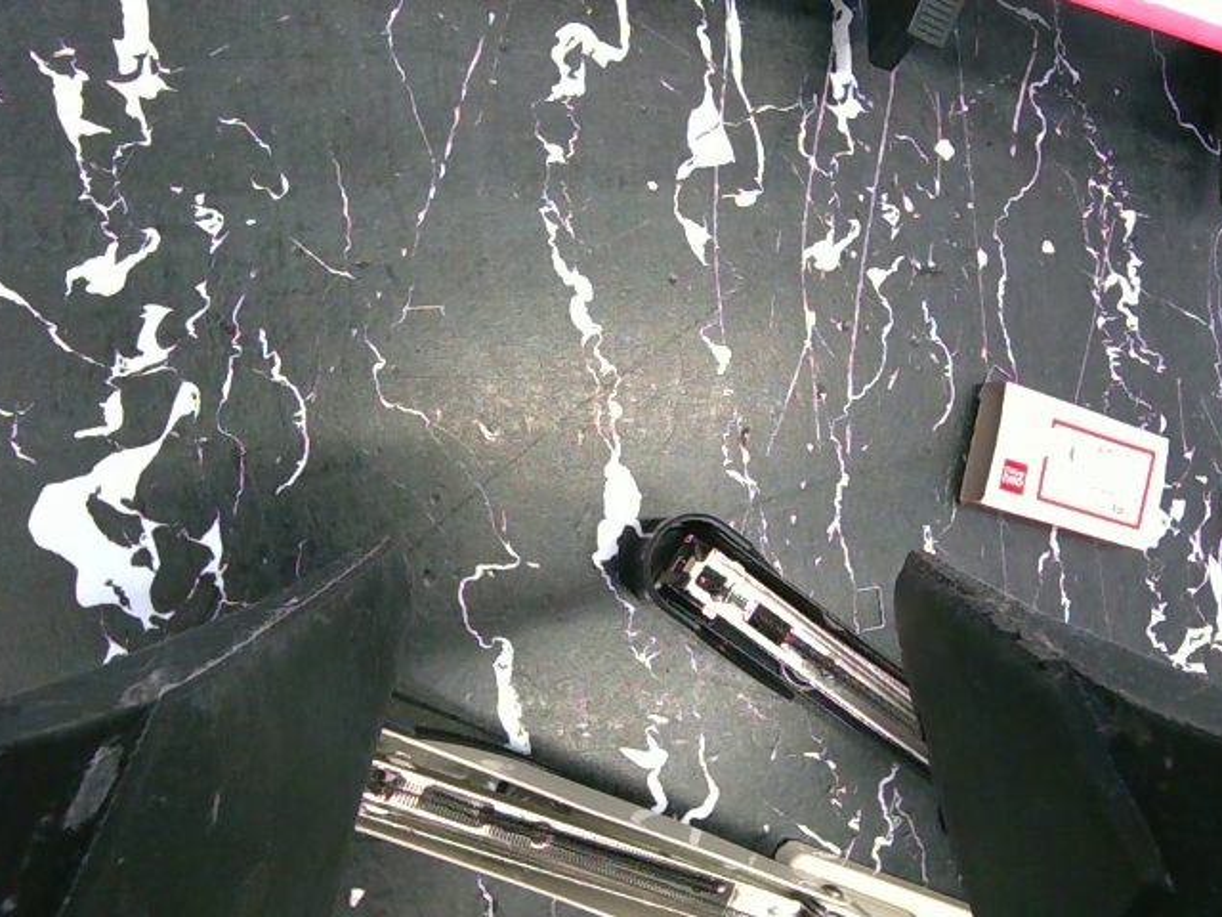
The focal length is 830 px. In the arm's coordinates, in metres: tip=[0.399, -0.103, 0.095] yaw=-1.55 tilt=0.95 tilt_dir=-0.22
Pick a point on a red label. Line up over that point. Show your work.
Red label: at (1014, 476)
Going straight down, the gripper lands at: (560, 541)
Error right in the image ≈ 0.139 m
Error up in the image ≈ 0.018 m
Image right, in the arm's axes = (cos(yaw), sin(yaw)) = (cos(-1.55), sin(-1.55)) = (0.021, -1.000)
Image up, in the arm's axes = (-sin(yaw), cos(yaw)) = (1.000, 0.021)
Move = error right × image right + error up × image up = 0.139 × (0.021, -1.000) + 0.018 × (1.000, 0.021) = (0.021, -0.139) m
Goal = tip + move = (0.399, -0.103) + (0.021, -0.139) = (0.420, -0.242) m
Distance to move = √(0.021² + (-0.139)²) = 0.141 m
Lined up before the move (within 0.02 m)? 0.141 ≥ 0.02, so no
